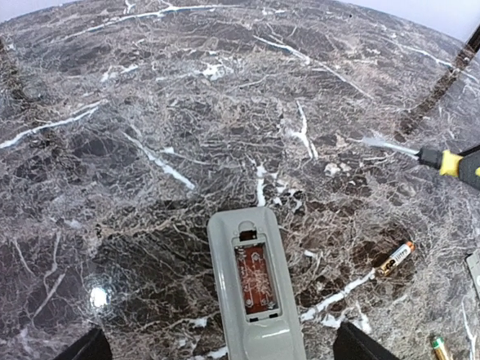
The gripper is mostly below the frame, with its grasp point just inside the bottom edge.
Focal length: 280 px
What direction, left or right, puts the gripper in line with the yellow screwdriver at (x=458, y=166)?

right

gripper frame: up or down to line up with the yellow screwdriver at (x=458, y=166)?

up

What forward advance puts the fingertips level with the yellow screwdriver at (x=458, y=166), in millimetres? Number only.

85

